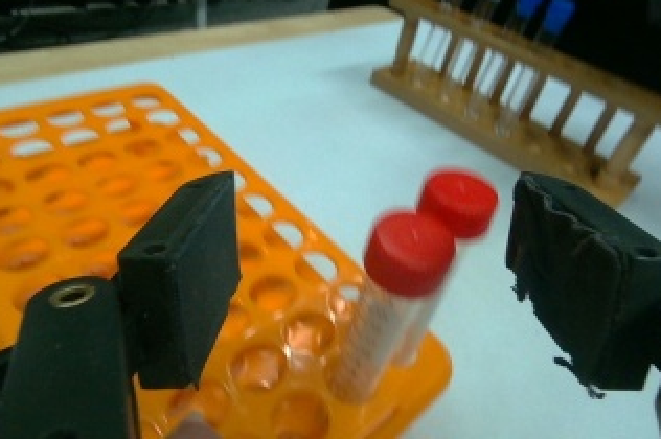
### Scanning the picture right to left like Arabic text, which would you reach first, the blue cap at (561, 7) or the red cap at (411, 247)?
the blue cap

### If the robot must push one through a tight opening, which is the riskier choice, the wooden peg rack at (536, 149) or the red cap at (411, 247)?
the wooden peg rack

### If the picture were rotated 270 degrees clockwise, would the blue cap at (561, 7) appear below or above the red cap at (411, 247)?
above

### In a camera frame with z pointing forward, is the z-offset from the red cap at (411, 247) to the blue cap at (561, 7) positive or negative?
positive

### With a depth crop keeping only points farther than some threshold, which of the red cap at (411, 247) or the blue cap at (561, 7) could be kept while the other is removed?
the blue cap

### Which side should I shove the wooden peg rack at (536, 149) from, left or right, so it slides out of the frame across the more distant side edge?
right

